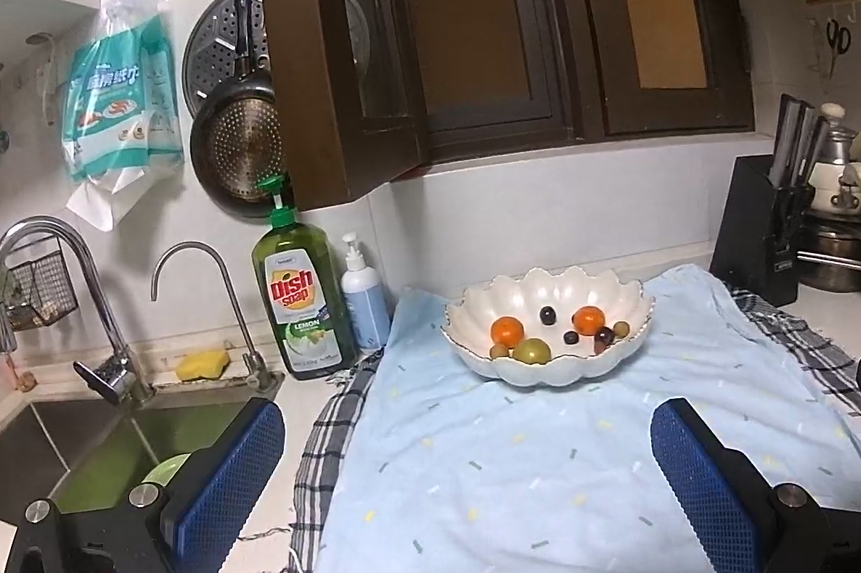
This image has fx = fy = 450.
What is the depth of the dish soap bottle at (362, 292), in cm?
67.3
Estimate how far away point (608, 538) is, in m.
0.299
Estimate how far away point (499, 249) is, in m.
0.710
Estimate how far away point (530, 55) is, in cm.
75.1
